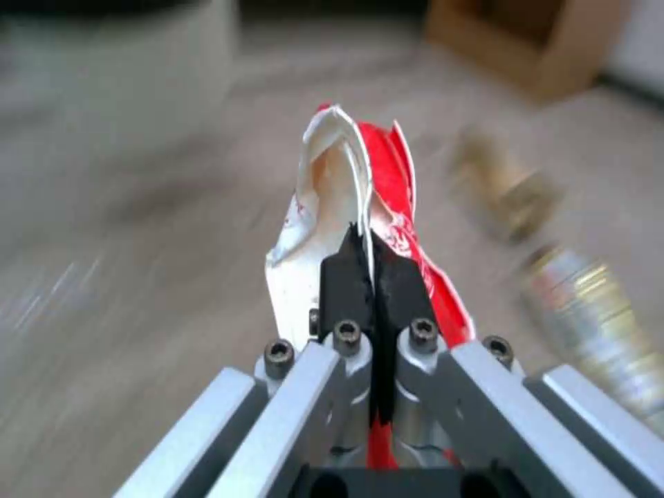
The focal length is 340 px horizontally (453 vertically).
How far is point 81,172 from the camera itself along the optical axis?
464 millimetres

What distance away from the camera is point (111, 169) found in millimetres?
479

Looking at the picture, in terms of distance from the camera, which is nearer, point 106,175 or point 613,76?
point 106,175

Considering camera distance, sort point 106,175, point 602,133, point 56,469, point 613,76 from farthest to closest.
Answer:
1. point 613,76
2. point 602,133
3. point 106,175
4. point 56,469

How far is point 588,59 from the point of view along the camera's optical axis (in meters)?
0.881

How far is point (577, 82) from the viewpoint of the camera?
0.899 meters

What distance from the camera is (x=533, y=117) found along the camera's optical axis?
0.777 metres

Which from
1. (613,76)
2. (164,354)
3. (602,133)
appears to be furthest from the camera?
(613,76)

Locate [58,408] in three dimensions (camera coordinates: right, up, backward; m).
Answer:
(-0.226, -0.097, -0.276)

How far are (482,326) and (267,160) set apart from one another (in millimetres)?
357

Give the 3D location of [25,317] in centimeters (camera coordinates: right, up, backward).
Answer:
(-29.4, -4.8, -32.2)

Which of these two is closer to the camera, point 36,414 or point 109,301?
point 36,414

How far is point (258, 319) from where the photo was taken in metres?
0.350

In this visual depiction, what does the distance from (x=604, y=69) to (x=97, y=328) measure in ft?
4.410

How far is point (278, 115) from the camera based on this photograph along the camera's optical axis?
63.7 centimetres

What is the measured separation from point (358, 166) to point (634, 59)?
1244 millimetres

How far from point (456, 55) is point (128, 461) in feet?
3.510

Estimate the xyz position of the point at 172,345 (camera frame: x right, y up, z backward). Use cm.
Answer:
(-15.3, -6.8, -32.1)

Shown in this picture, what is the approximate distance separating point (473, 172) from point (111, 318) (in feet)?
1.697

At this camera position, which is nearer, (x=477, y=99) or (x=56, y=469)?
(x=56, y=469)

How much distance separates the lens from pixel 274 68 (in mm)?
783

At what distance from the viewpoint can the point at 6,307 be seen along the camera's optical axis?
12.87 inches
